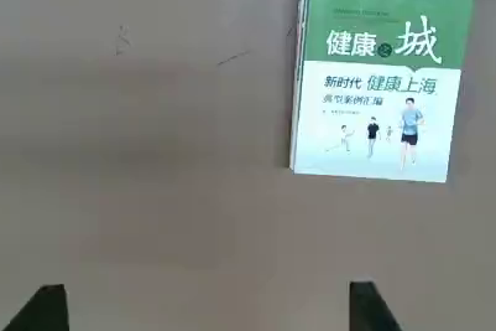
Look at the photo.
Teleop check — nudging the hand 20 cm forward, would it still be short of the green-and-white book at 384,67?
yes

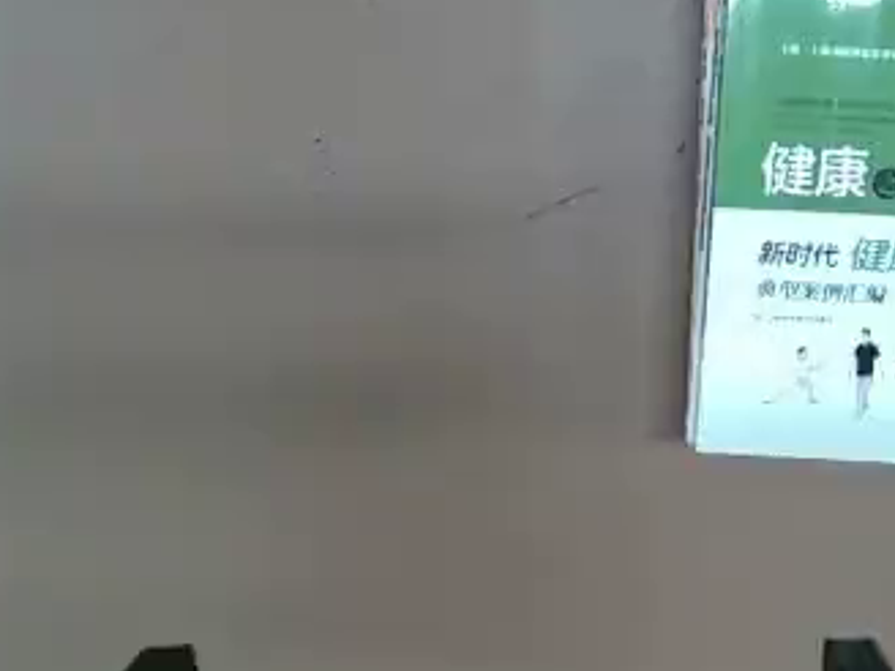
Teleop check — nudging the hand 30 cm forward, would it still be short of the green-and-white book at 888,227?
yes

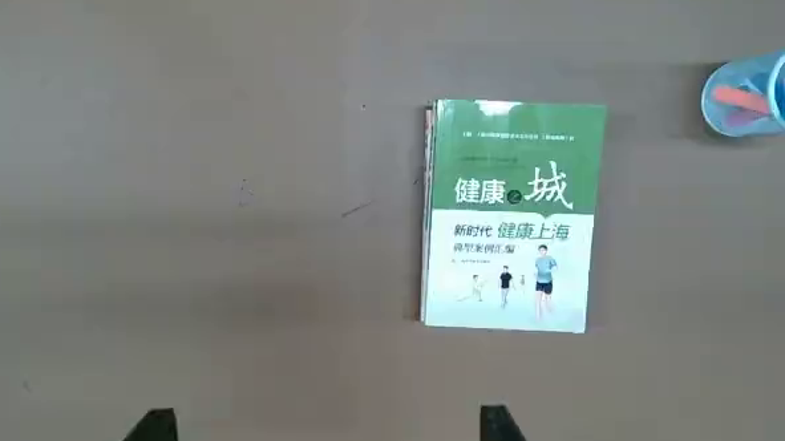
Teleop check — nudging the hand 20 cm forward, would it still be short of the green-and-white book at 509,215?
yes

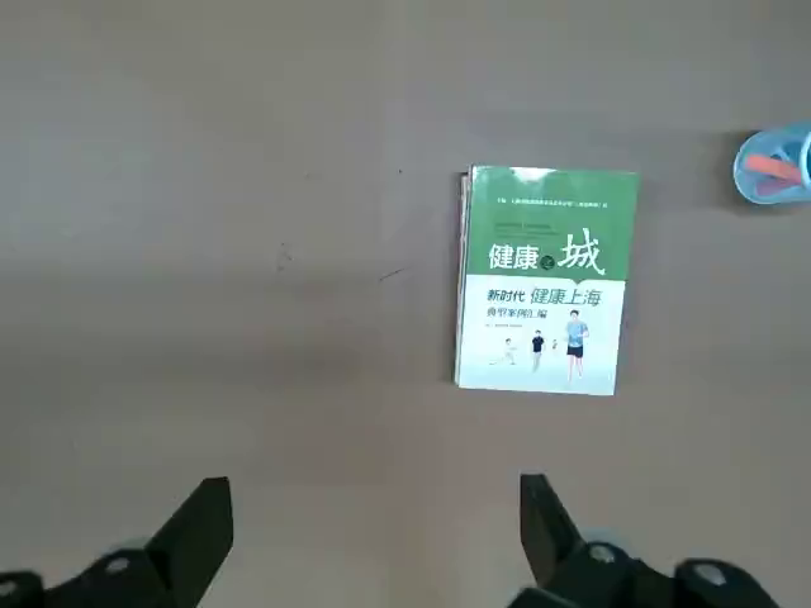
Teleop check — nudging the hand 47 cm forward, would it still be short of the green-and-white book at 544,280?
no

